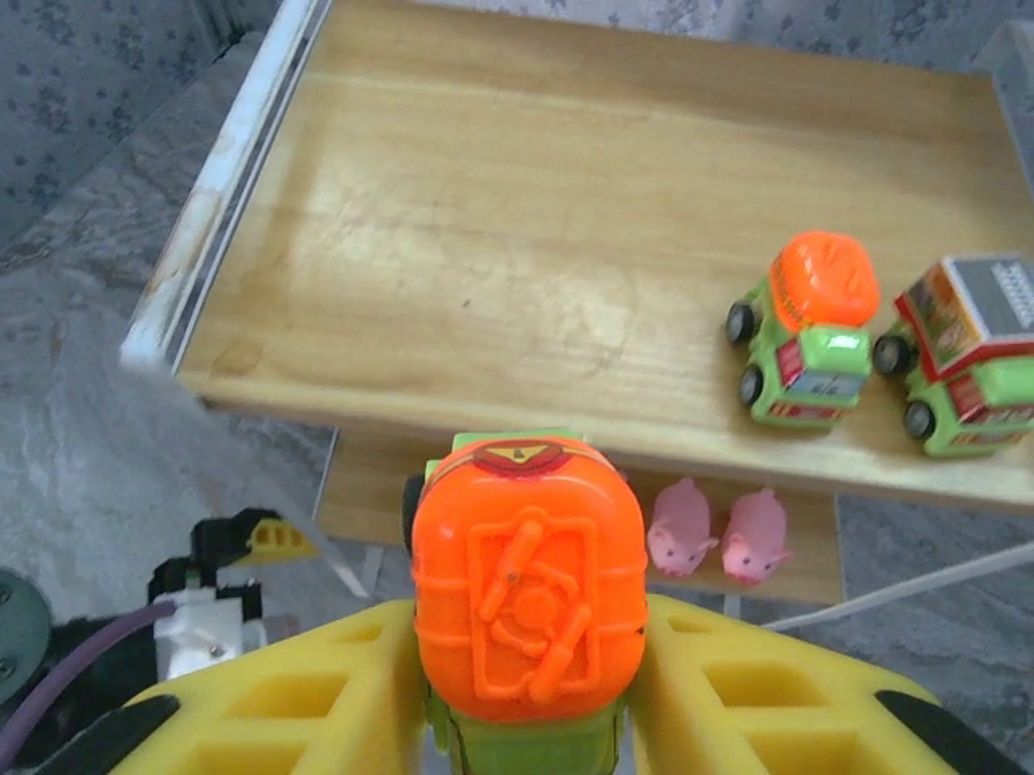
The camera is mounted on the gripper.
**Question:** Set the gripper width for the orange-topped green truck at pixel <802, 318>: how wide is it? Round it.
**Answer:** roughly 4 cm

